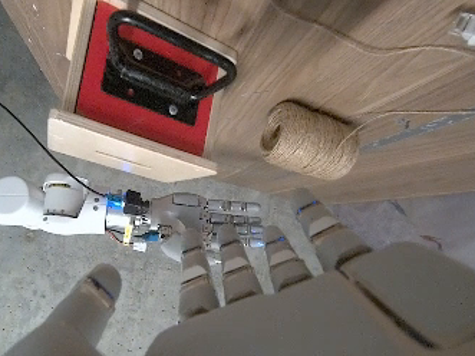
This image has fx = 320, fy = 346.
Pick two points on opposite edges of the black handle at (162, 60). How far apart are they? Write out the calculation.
True span ≈ 9.5 cm
Opposite edges: (108, 36), (222, 88)
Span in the image = √((222 − 108)² + (88 − 36)²) = 125 px
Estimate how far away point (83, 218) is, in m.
0.530
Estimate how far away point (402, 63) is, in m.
0.274
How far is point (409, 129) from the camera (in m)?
0.392
